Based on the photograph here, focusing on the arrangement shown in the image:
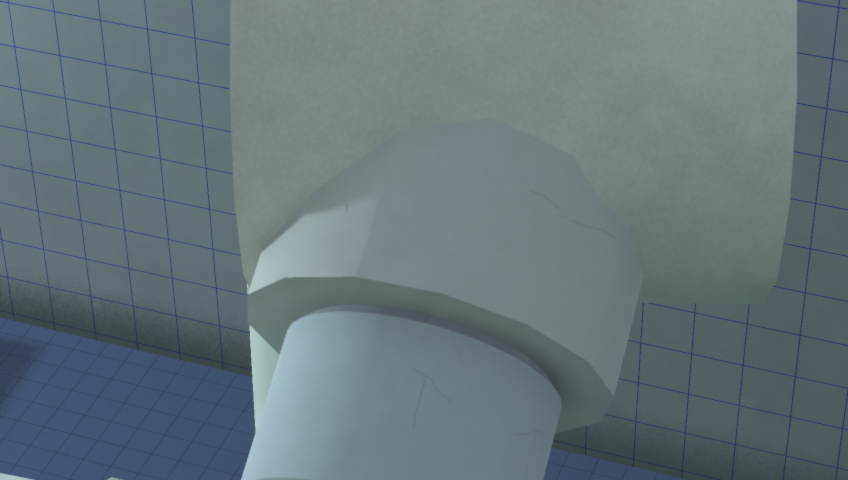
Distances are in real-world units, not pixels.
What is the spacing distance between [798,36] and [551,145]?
2.361 ft

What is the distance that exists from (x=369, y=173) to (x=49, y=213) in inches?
38.81

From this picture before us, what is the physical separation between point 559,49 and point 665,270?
5.5 cm

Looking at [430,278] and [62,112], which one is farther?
[62,112]

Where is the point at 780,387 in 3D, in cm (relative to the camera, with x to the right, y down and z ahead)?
(20.5, 8.5, 126.3)

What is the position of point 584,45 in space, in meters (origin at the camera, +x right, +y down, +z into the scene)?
(0.031, -0.038, 0.428)

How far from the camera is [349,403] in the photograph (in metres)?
0.420

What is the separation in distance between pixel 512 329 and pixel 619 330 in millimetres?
30

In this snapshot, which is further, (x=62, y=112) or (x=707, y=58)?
(x=62, y=112)

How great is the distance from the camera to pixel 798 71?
1139mm

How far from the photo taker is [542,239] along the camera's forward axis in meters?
0.426

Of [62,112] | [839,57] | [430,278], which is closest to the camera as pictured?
[430,278]

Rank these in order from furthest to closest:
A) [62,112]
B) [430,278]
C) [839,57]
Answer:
[62,112] > [839,57] > [430,278]

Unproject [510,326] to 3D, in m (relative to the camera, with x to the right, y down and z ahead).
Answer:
(0.017, 0.017, 0.423)

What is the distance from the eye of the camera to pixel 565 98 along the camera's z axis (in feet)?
1.406

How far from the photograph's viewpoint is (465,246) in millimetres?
420

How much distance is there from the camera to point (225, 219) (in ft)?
4.397

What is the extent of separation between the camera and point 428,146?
1.410ft

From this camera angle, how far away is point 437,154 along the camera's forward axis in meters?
0.429

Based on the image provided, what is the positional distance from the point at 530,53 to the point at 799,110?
2.445ft

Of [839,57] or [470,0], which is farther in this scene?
[839,57]

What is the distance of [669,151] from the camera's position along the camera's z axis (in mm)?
432

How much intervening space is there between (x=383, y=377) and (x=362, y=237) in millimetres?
27
